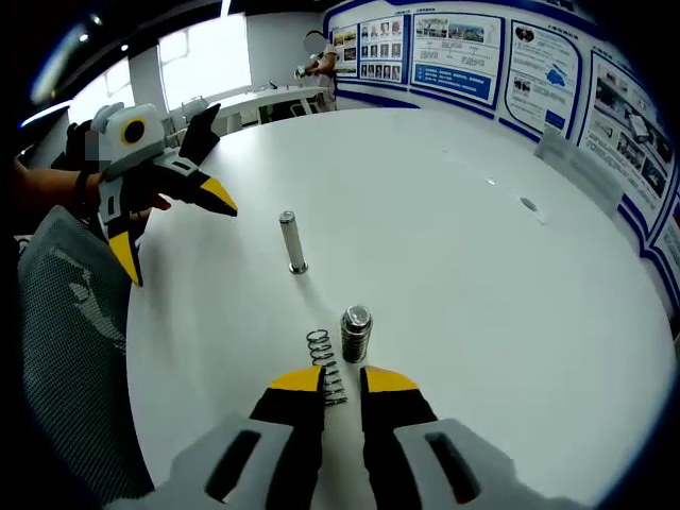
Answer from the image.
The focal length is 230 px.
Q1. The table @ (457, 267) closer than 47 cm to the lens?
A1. yes

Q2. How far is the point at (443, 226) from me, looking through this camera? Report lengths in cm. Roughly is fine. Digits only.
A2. 23

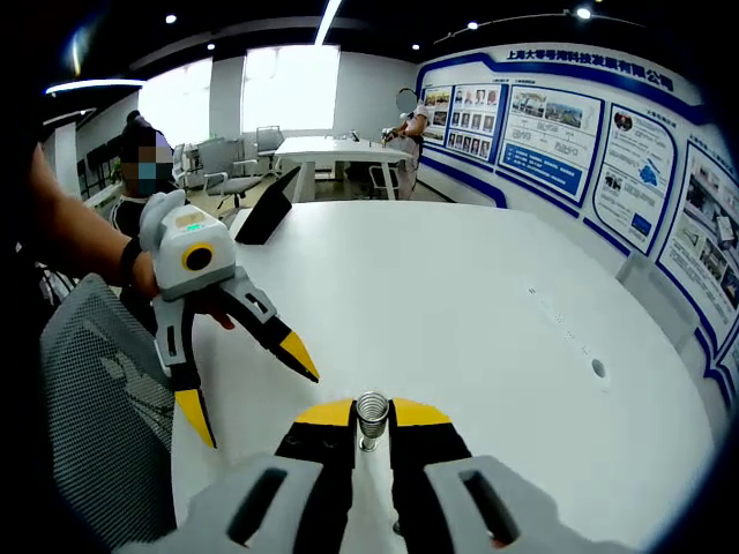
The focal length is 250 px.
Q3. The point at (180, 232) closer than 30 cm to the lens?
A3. yes

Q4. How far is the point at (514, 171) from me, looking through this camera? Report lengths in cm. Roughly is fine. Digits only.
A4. 209

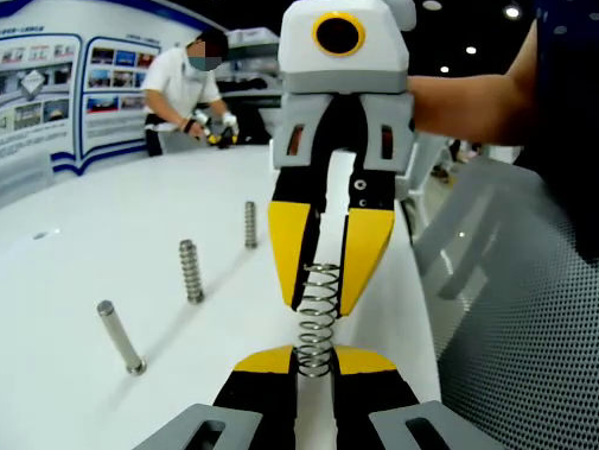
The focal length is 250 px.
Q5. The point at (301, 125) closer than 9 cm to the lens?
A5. no

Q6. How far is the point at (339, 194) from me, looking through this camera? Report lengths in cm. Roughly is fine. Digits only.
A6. 57

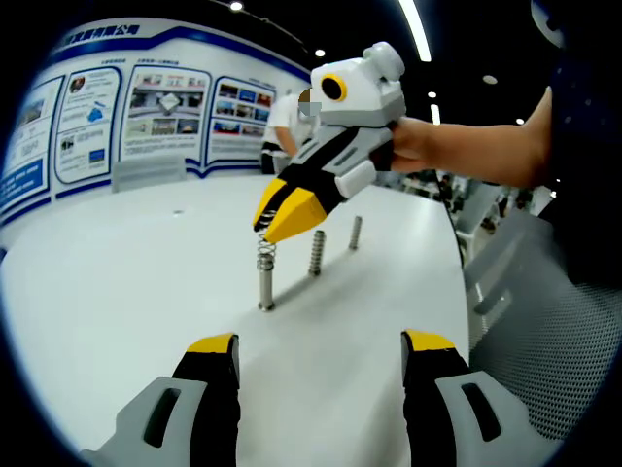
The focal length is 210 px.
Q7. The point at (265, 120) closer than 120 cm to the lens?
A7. no

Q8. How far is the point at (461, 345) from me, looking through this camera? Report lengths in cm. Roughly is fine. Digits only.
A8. 15

